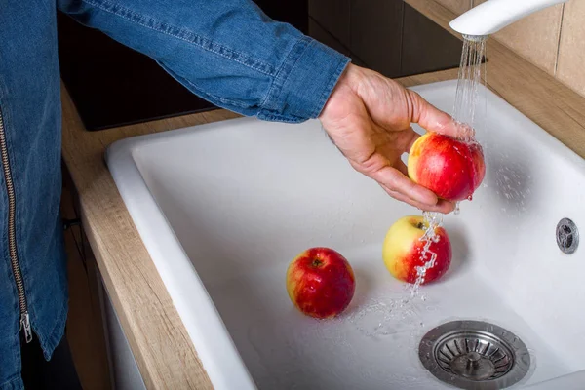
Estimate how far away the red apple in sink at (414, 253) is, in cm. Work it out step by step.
Opposite edges: (382, 249), (451, 249)
Real span: about 8.6 cm
Apparent span = 451 - 382 = 69 px
Focal length: about 790 px
Depth = focal length * real span / apparent span = 790 * 8.6 / 69 = 98.5 cm
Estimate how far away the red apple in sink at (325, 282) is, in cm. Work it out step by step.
Opposite edges: (320, 247), (320, 319)
Real span: about 8.6 cm
Apparent span = 319 - 247 = 72 px
Depth = focal length * real span / apparent span = 790 * 8.6 / 72 = 94.4 cm
